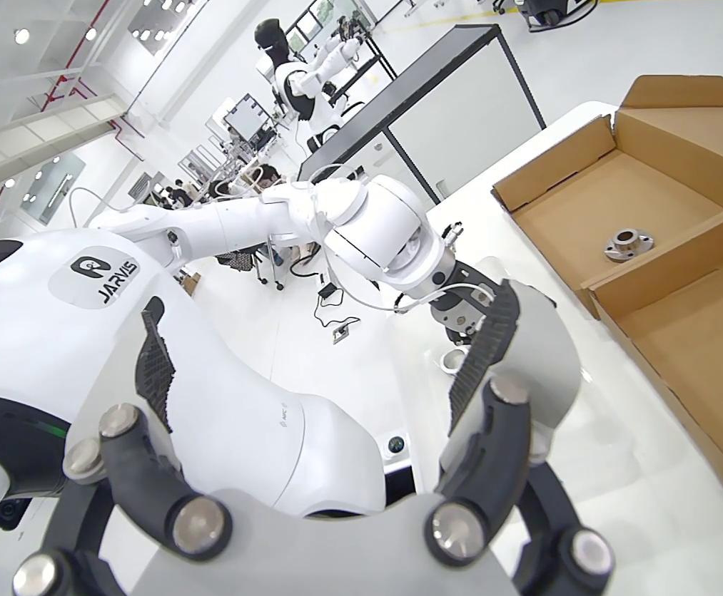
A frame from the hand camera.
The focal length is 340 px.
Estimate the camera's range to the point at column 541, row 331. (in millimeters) 90 mm.
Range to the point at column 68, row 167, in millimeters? 4833 mm.
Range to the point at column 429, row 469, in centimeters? 46 cm.
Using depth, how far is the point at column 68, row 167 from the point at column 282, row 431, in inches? 262 in.
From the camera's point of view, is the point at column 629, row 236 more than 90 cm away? No.
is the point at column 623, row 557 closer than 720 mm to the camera Yes.
